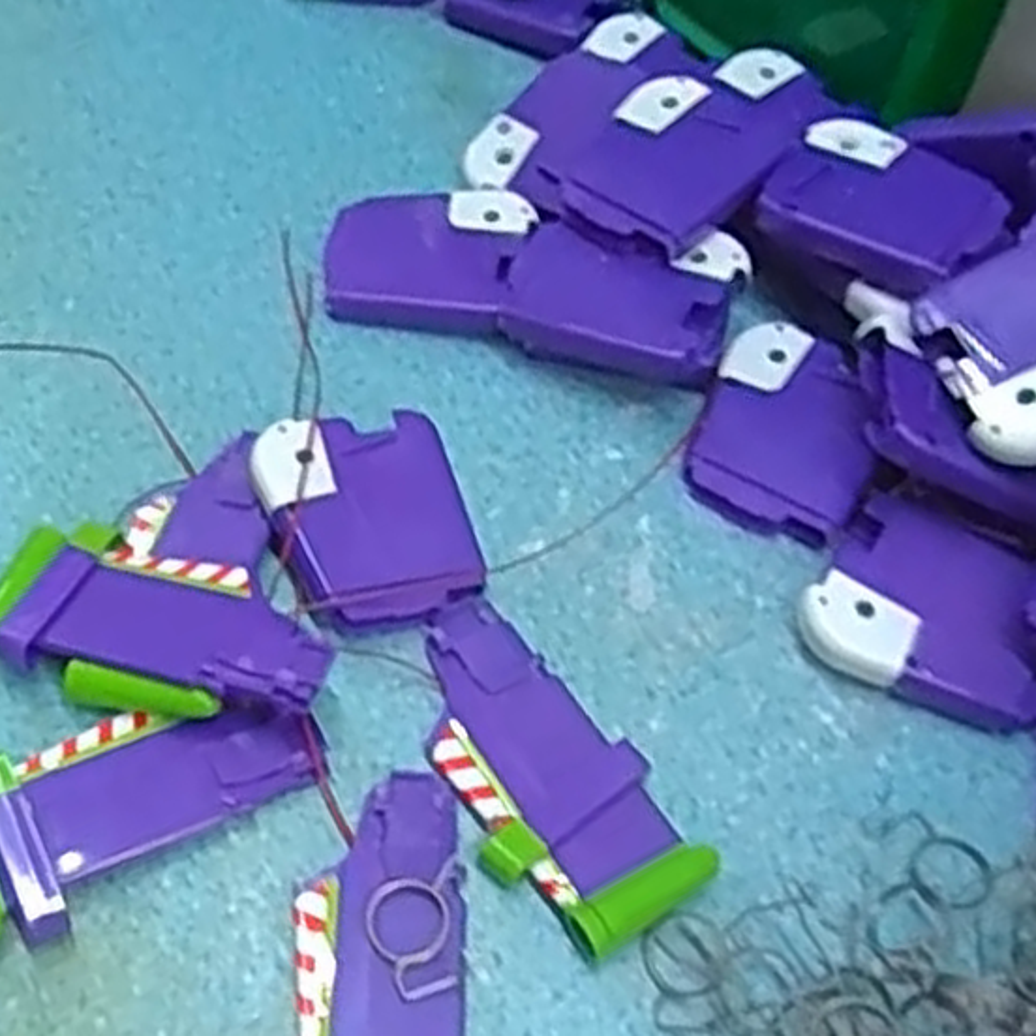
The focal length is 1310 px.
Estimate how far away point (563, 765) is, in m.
0.307
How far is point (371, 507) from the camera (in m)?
0.335
